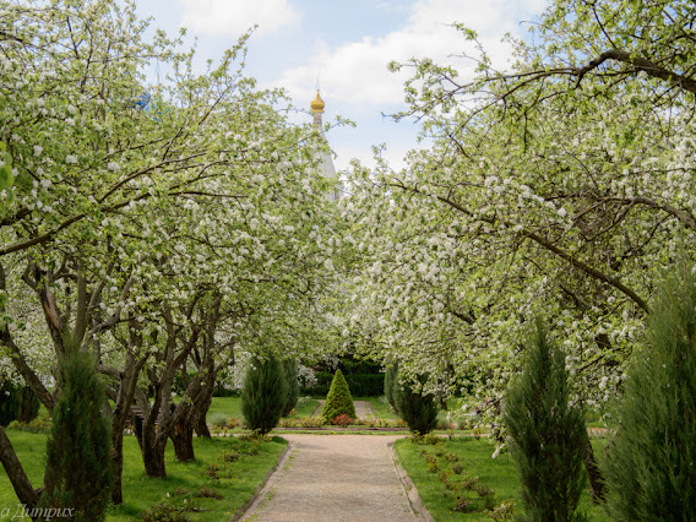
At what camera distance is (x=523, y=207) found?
7.78 meters

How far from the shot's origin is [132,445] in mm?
22269

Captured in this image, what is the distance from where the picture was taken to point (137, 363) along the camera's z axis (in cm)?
1251

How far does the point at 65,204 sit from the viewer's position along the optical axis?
748 cm

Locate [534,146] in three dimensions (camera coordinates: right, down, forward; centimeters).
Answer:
(267, -163, 976)

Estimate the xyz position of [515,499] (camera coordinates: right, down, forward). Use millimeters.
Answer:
(3405, 4852, 13936)

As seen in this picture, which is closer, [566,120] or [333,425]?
[566,120]

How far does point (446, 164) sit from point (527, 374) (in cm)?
325

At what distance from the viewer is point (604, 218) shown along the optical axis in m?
9.16

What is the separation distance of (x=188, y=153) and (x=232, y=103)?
10.8 ft

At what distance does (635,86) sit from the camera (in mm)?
7994

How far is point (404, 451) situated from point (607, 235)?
14.2m

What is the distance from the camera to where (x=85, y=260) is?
358 inches

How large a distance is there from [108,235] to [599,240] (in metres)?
6.64

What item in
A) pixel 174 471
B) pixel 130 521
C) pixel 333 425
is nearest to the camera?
pixel 130 521

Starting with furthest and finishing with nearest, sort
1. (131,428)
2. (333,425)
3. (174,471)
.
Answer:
1. (333,425)
2. (131,428)
3. (174,471)

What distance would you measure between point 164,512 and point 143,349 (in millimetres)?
2873

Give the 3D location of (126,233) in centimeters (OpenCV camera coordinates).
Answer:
(-275, -34, 850)

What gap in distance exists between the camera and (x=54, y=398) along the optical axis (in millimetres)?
11702

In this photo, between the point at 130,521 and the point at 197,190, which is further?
the point at 130,521

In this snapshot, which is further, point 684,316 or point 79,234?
point 79,234

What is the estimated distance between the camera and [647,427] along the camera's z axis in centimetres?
661

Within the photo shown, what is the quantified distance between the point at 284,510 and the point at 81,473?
5.63 m
